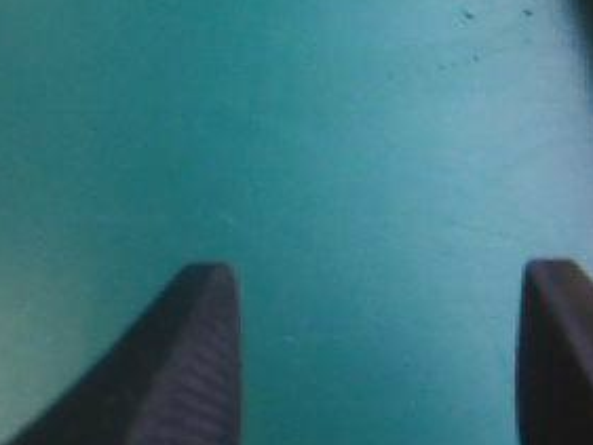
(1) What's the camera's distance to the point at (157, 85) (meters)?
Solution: 0.275
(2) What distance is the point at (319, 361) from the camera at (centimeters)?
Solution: 26.4
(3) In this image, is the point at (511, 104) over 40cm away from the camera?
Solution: no
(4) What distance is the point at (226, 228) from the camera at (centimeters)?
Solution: 27.0
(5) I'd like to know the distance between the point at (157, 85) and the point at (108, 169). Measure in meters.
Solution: 0.025
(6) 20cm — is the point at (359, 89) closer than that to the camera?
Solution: no
